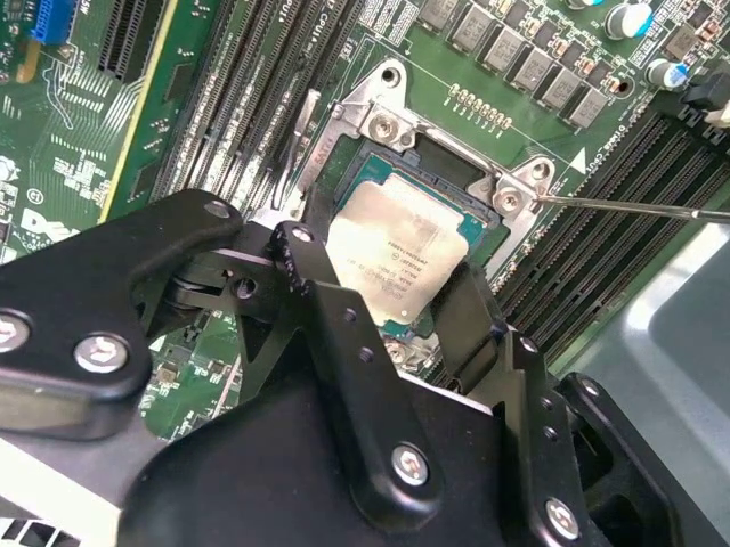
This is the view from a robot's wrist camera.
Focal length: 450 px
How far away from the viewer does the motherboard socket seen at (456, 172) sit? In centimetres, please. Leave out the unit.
15
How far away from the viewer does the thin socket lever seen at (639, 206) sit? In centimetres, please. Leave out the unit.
11
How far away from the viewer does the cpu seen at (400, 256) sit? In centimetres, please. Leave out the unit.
14
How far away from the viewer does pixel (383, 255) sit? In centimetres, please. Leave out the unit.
14
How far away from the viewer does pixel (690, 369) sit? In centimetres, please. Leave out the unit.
14
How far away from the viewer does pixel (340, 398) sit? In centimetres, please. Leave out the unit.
7
